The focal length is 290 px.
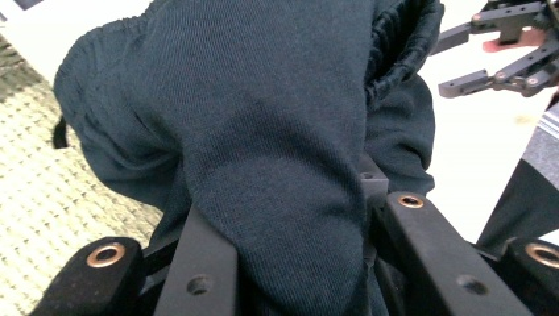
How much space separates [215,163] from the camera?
0.232ft

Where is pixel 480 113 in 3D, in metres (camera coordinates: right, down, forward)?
(0.251, -0.054, 0.351)

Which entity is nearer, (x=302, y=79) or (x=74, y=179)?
(x=302, y=79)

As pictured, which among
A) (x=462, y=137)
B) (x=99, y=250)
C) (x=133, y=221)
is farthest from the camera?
(x=462, y=137)

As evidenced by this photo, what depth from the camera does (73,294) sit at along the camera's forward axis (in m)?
0.051

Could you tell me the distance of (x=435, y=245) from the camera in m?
0.061

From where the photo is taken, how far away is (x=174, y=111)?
0.074 meters

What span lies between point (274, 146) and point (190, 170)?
0.022 meters

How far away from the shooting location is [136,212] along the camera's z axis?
278 mm

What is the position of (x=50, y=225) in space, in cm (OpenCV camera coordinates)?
(-21.5, 6.5, 26.7)

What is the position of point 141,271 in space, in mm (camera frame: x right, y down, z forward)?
(-31, 26, 64)

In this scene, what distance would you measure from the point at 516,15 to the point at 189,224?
0.349 metres

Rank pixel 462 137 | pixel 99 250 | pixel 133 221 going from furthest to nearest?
1. pixel 462 137
2. pixel 133 221
3. pixel 99 250

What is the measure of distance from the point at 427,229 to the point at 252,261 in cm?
4.1

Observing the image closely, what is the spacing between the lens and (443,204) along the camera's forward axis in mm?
303

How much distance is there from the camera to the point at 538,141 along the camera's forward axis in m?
1.107

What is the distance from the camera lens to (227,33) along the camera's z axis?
73mm

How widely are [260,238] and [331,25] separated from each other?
0.061m

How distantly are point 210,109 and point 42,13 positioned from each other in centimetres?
44.6

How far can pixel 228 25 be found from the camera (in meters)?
0.073

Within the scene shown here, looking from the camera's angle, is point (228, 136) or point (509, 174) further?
point (509, 174)

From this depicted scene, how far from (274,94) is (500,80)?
11.68 inches

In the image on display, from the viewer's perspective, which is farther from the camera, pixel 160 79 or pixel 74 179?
pixel 74 179
